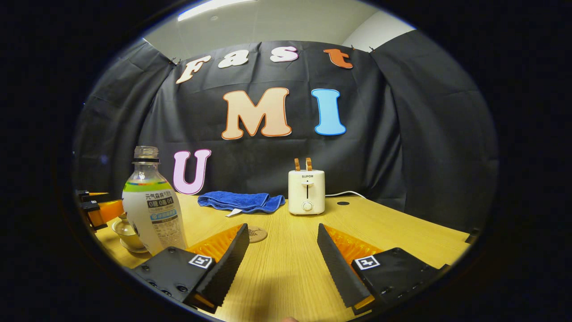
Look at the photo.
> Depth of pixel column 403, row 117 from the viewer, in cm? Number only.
51.6
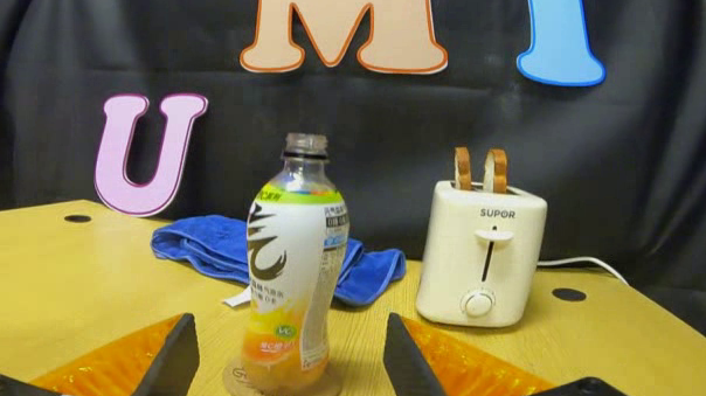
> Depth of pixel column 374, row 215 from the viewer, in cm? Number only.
59.4
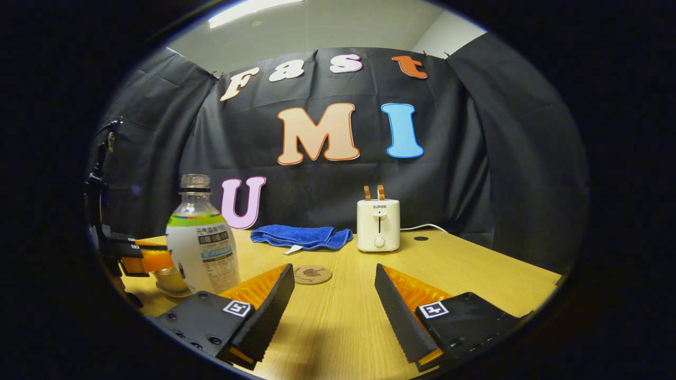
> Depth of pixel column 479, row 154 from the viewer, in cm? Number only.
52.7
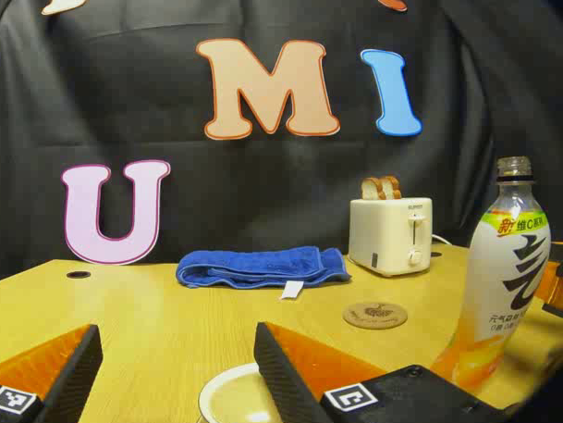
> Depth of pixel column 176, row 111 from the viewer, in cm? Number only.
64.7
